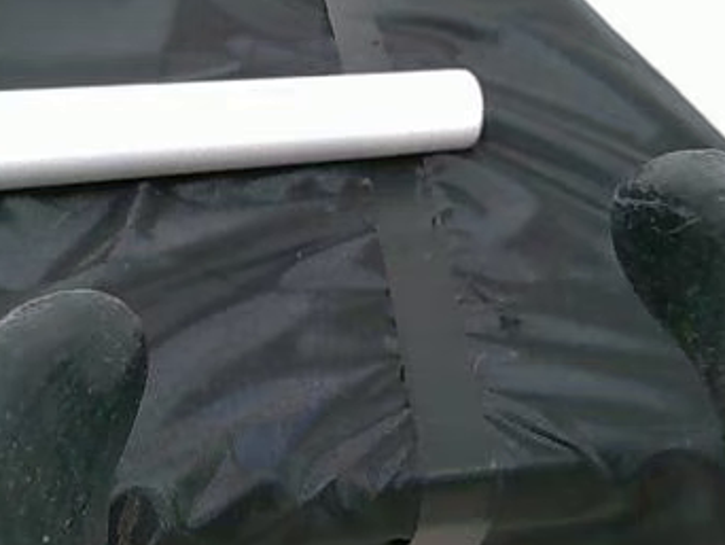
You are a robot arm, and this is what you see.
1. i need the depth for pixel (615,126)
Report lengths in millimeters.
284
2. i need the depth for pixel (278,342)
Report lengths in millimeters.
197
3. i need the depth for pixel (717,359)
Report lengths in millimeters.
87
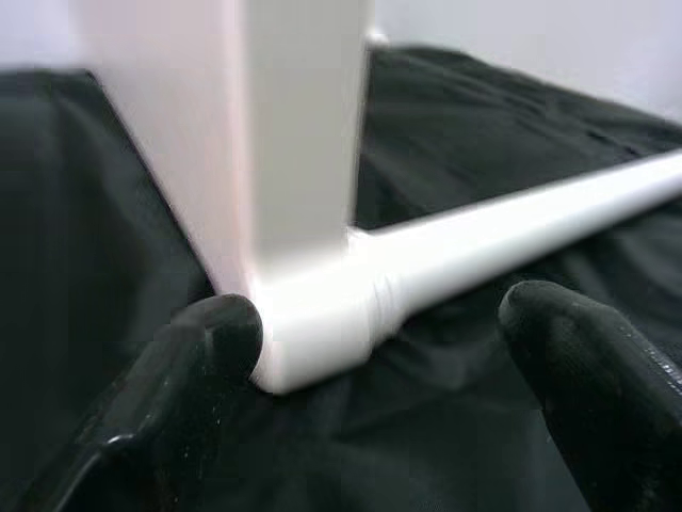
4. i need the depth for pixel (588,348)
Report lengths in millimeters.
71
5. i need the depth for pixel (83,75)
Report lengths in millimeters.
412
6. i need the depth for pixel (517,354)
Report lengths in millimeters.
90
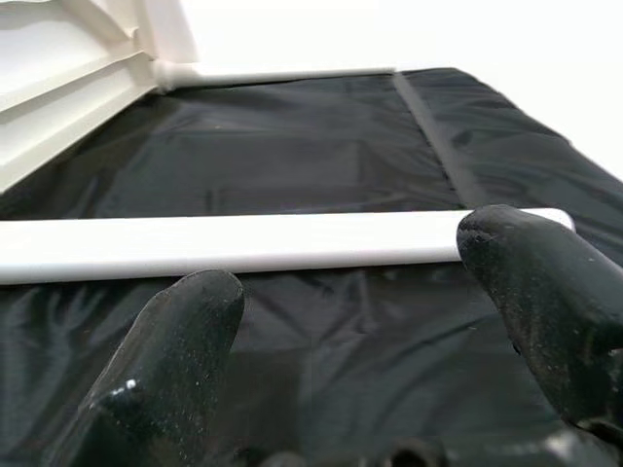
7. i need the depth for pixel (374,266)
Report lengths in millimeters.
216
8. i need the depth for pixel (124,23)
Report lengths in millimeters.
462
9. i need the depth for pixel (602,195)
Report lengths in millimeters.
278
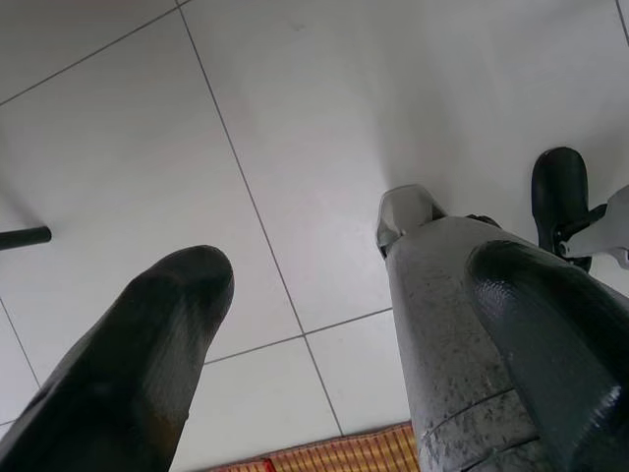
10. i need the depth for pixel (220,157)
Report lengths in millimeters.
624
11. i need the depth for pixel (466,423)
Report lengths in millimeters.
91
12. i need the depth for pixel (372,23)
Report lengths in millimeters.
546
